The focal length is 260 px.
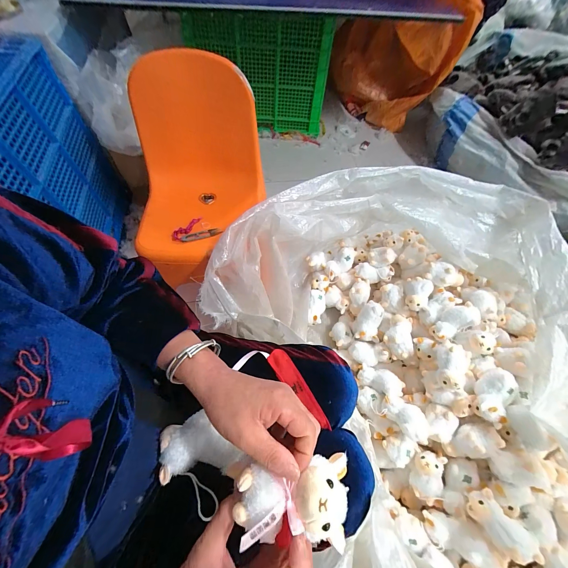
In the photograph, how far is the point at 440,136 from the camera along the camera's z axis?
1.27 m

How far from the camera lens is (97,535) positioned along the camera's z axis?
26.7 centimetres

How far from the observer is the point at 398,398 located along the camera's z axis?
0.67m

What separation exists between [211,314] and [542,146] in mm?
1451

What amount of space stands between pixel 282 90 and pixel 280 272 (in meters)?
1.22

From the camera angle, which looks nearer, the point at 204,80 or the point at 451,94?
the point at 204,80

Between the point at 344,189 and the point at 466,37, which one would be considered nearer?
the point at 344,189

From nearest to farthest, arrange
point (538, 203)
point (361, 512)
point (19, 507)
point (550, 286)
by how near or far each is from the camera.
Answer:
point (19, 507)
point (361, 512)
point (550, 286)
point (538, 203)

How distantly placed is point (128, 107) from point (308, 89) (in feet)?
3.44

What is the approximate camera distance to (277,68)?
3.862ft

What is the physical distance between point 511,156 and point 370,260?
0.82 metres

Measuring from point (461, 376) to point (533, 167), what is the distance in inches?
39.12

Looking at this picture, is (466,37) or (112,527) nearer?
(112,527)

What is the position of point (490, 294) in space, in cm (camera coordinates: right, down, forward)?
(56.6, 3.0, 70.3)

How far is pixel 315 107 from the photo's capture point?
59.76 inches

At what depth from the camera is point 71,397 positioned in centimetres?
22.3

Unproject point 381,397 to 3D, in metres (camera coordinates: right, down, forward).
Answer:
(0.264, 0.309, 0.697)

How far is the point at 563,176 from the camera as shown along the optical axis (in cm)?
97.3

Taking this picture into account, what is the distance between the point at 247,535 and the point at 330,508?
0.243 feet

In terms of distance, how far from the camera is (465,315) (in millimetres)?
686

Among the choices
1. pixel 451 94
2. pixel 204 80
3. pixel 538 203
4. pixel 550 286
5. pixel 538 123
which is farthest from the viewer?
pixel 451 94

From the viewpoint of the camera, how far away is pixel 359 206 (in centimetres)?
66.9

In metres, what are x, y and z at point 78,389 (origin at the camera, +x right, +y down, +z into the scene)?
(-0.186, 0.096, 0.232)
